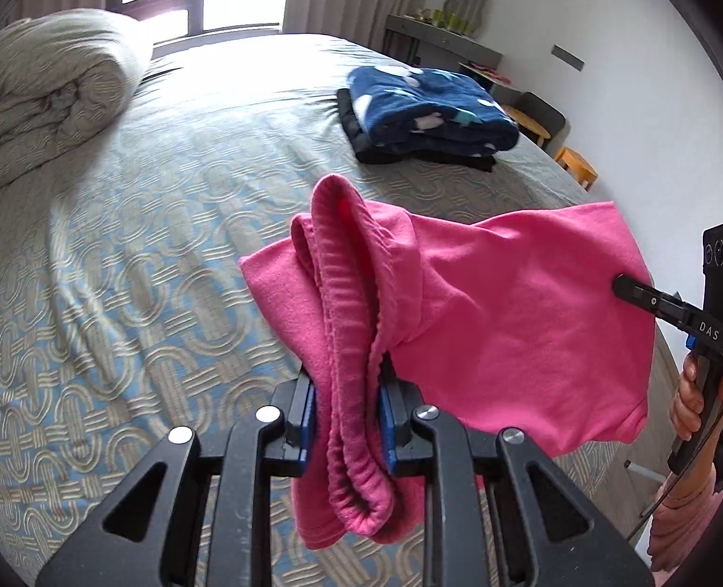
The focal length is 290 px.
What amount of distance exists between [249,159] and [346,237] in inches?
11.30

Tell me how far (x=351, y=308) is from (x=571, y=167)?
171.6 cm

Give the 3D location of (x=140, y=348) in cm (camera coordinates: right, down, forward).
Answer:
(-18.4, 4.7, 18.7)

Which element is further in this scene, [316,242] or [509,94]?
[509,94]

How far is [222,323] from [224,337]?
13 millimetres

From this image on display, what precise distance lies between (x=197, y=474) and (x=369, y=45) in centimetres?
261.4

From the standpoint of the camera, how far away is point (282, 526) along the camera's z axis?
14.8 centimetres

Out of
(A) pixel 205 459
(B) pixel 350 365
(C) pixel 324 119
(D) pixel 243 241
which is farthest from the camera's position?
(C) pixel 324 119

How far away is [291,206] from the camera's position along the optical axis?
294 millimetres

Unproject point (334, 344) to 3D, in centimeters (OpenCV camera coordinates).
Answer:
(-1.0, 1.9, 10.3)

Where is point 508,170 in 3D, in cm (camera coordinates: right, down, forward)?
(27.4, -22.5, 45.1)

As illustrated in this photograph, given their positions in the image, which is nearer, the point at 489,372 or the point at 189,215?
the point at 489,372

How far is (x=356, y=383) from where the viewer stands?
0.099 m

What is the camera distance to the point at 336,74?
0.561 metres

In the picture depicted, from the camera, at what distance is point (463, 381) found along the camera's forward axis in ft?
0.551

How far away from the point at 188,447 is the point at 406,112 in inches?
14.91

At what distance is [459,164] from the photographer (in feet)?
1.333

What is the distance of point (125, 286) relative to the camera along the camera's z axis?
0.688 ft

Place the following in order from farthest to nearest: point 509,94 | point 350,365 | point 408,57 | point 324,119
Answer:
point 408,57
point 509,94
point 324,119
point 350,365

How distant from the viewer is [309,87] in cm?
48.6

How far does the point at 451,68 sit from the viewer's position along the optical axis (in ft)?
5.208

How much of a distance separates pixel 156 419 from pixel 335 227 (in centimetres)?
19.3

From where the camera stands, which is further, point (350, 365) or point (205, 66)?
point (205, 66)
